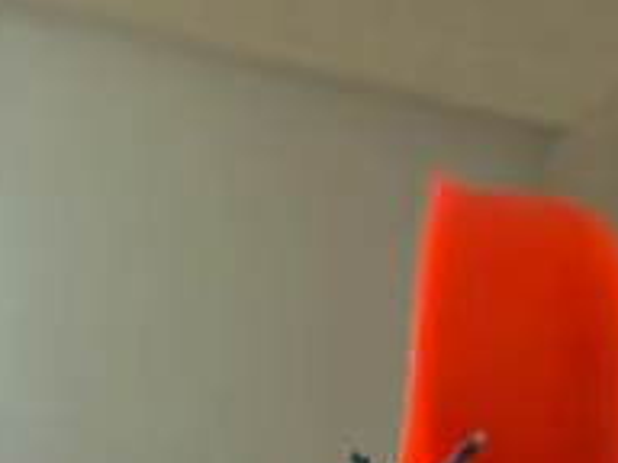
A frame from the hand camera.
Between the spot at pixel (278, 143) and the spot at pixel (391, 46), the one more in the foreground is the spot at pixel (391, 46).
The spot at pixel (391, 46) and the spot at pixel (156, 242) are 13.6 inches apart.
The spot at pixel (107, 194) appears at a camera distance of 42.0 inches.
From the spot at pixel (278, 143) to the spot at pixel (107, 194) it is 6.9 inches.
